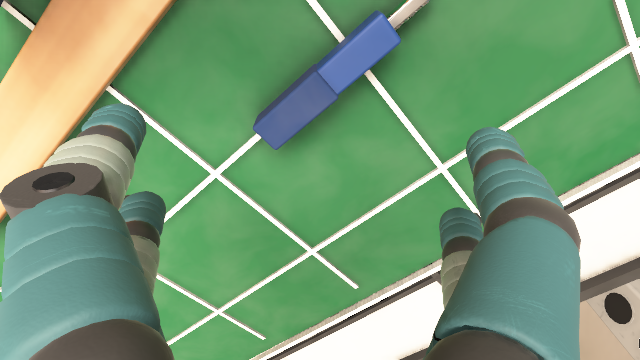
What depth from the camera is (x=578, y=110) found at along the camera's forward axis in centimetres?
20.1

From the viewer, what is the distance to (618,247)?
0.273 metres

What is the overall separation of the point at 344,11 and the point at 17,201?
0.524 feet

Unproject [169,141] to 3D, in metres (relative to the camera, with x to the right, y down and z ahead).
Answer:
(-0.099, -0.025, 0.211)

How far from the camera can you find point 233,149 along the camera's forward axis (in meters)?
0.214

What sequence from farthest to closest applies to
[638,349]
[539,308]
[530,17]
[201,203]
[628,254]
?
[638,349] > [628,254] > [201,203] > [530,17] > [539,308]

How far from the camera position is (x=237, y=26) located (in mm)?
174

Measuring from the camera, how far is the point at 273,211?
243mm

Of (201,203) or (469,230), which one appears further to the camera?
(201,203)

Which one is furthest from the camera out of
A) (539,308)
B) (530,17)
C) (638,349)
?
(638,349)

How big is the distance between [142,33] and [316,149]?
116 millimetres

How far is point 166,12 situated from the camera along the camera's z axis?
16.7 cm

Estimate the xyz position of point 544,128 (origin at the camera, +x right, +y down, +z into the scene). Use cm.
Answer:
(14.5, -3.3, 20.8)

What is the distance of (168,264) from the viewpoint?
0.273 m

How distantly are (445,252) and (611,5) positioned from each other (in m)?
0.167

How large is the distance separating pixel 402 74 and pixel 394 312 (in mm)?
235

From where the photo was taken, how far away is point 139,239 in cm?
10.8

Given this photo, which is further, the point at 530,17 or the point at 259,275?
the point at 259,275

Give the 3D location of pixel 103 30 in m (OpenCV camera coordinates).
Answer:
(-0.112, -0.077, 0.166)

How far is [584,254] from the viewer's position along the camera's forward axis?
277mm

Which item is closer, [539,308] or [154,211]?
[539,308]

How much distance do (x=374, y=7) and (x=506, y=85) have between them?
92 millimetres

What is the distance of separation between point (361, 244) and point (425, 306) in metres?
0.112
